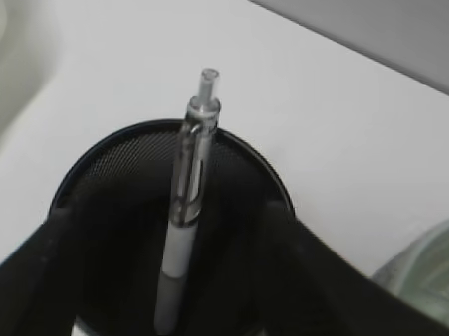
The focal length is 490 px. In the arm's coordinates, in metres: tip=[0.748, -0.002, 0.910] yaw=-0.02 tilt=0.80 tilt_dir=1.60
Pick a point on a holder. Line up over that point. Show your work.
Holder: pixel (77, 189)
Where the gripper would land: (174, 267)
Offset right in the picture ≈ -0.035 m
Offset up in the picture ≈ 0.028 m
Picture right, in the arm's axes = (cos(yaw), sin(yaw)) = (cos(-0.02), sin(-0.02)) = (1.000, -0.020)
Picture up, in the arm's axes = (-sin(yaw), cos(yaw)) = (0.020, 1.000)
Move = offset right × picture right + offset up × picture up = -0.035 × (1.000, -0.020) + 0.028 × (0.020, 1.000) = (-0.034, 0.029) m
New position = tip + move = (0.748, -0.002) + (-0.034, 0.029) = (0.714, 0.027) m
Distance to move = √((-0.034)² + 0.029²) = 0.045 m
Already lined up (within 0.02 m)? 0.045 ≥ 0.02, so no
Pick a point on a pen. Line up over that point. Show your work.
Pen: pixel (187, 211)
Where the gripper would land: (174, 267)
Offset right in the picture ≈ 0.005 m
Offset up in the picture ≈ 0.015 m
Picture right, in the arm's axes = (cos(yaw), sin(yaw)) = (cos(-0.02), sin(-0.02)) = (1.000, -0.020)
Picture up, in the arm's axes = (-sin(yaw), cos(yaw)) = (0.020, 1.000)
Move = offset right × picture right + offset up × picture up = 0.005 × (1.000, -0.020) + 0.015 × (0.020, 1.000) = (0.005, 0.015) m
New position = tip + move = (0.748, -0.002) + (0.005, 0.015) = (0.753, 0.013) m
Distance to move = √(0.005² + 0.015²) = 0.016 m
Already lined up (within 0.02 m)? 0.016 < 0.02, so yes
